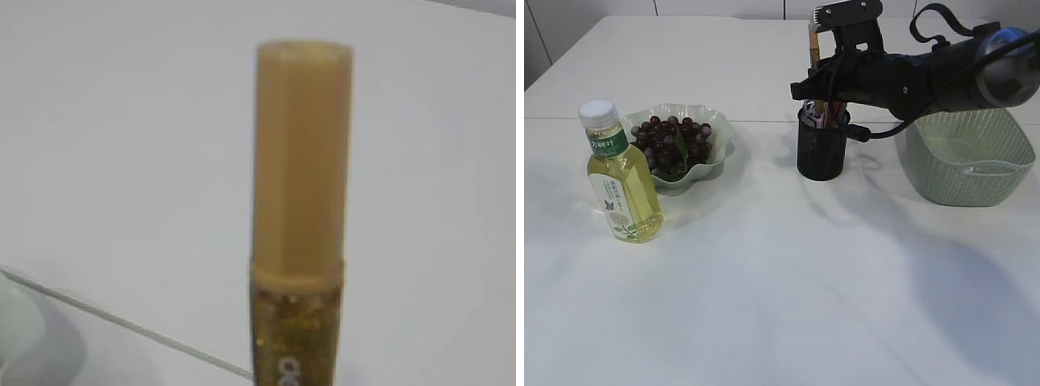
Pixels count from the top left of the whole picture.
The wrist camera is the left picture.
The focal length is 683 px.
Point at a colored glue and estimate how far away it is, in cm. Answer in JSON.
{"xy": [299, 254], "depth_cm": 9.4}
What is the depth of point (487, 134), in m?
0.55
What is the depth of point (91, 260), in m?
0.42
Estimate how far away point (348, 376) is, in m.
0.36
